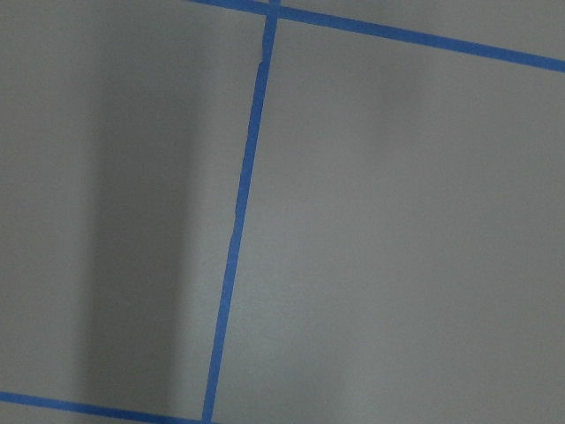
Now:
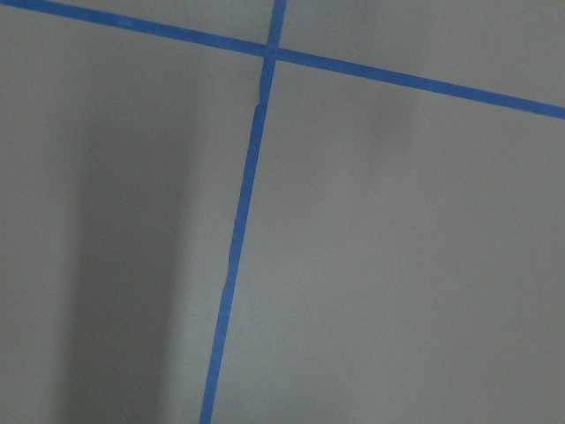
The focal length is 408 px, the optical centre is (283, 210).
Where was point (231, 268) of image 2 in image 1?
[238, 219]
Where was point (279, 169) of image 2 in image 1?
[282, 124]
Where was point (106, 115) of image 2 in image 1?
[118, 75]
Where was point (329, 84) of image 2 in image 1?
[330, 40]
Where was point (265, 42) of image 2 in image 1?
[266, 1]
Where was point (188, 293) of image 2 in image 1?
[198, 243]
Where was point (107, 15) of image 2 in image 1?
out of view
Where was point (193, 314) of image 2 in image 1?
[203, 262]
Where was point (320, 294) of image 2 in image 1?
[321, 244]
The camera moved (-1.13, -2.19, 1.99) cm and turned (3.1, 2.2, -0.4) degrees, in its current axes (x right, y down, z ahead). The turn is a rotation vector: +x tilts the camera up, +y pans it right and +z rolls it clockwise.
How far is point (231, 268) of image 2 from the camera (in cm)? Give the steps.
Match in image 1: (238, 219)
Lens distortion: small
Without the rotation = (238, 219) rotated by (-3.1, -2.2, 0.4) degrees = (222, 241)
Shift in y = 241 - 268 = -27 px
Pixels from centre = 241 - 210 = 31 px
Depth = (focal length * move down - pixels from centre * move ahead) / shift = (408 * (-2.19) - 31 * 1.99) / (-27) = (-893.52 - 61.69) / (-27) = -955.21 / (-27) = 35.4 cm
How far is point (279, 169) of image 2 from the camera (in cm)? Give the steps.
Match in image 1: (282, 124)
Lens distortion: small
Without the rotation = (282, 124) rotated by (-3.1, -2.2, 0.4) degrees = (267, 147)
Shift in y = 147 - 169 = -22 px
Pixels from centre = 147 - 210 = -63 px
Depth = (focal length * move down - pixels from centre * move ahead) / shift = (408 * (-2.19) - (-63) * 1.99) / (-22) = (-893.52 - (-125.37)) / (-22) = -768.15 / (-22) = 34.9 cm
